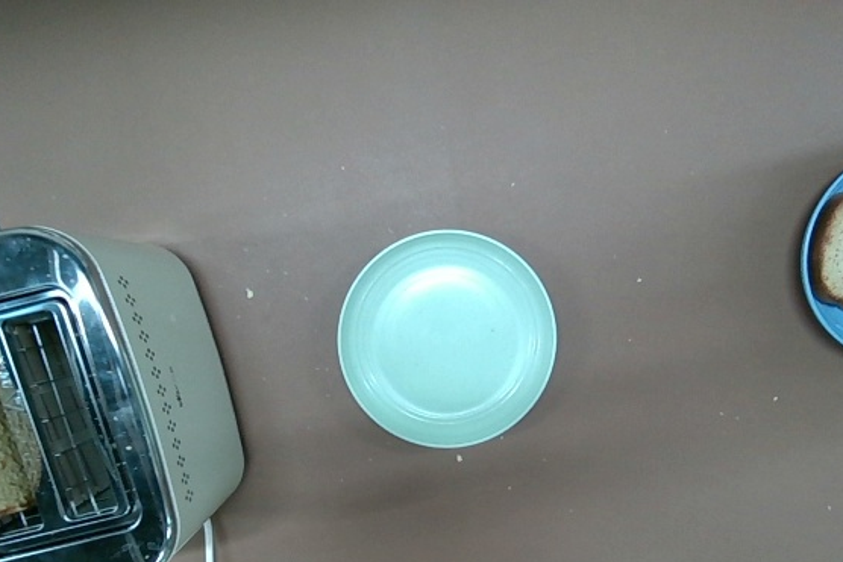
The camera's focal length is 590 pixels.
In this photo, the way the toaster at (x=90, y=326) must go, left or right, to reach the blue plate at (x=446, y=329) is right.
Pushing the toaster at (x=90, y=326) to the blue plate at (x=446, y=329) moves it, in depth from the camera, farther
